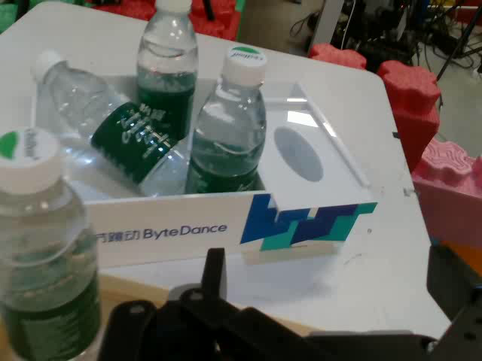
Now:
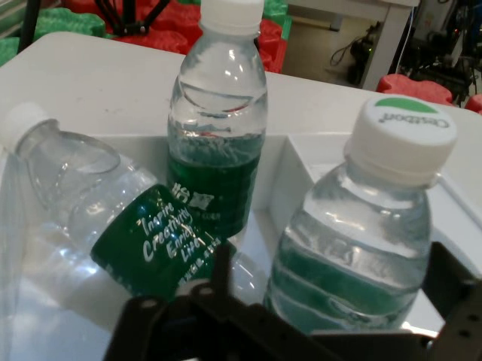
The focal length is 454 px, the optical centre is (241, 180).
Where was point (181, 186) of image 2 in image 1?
[146, 105]
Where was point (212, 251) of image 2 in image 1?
[162, 140]
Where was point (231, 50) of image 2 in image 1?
[174, 20]
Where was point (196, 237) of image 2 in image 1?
[153, 131]
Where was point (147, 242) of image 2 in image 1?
[124, 133]
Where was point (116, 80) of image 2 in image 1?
[97, 41]
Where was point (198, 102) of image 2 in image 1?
[155, 52]
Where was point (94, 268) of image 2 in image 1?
[90, 159]
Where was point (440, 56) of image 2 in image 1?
[387, 29]
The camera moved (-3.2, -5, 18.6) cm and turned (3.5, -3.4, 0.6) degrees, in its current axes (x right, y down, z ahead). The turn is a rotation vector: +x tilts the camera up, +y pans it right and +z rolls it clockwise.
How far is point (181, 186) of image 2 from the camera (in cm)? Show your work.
Match in image 1: (146, 105)
Lens distortion: small
Without the rotation = (146, 105) rotated by (-3.5, 3.4, -0.6) degrees = (174, 135)
Parallax in y = 135 − 186 = -51 px
Pixels from centre = 135 − 180 = -45 px
Depth = (focal length × move down − pixels from centre × move ahead) / parallax = (454 × (-5) − (-45) × 18.6) / (-51) = (-2270 − (-837)) / (-51) = -1433 / (-51) = 28.1 cm
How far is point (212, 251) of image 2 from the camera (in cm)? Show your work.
Match in image 1: (162, 140)
Lens distortion: small
Without the rotation = (162, 140) rotated by (-3.5, 3.4, -0.6) degrees = (189, 169)
Parallax in y = 169 − 251 = -82 px
Pixels from centre = 169 − 180 = -11 px
Depth = (focal length × move down − pixels from centre × move ahead) / parallax = (454 × (-5) − (-11) × 18.6) / (-82) = (-2270 − (-204.6)) / (-82) = -2065.4 / (-82) = 25.2 cm
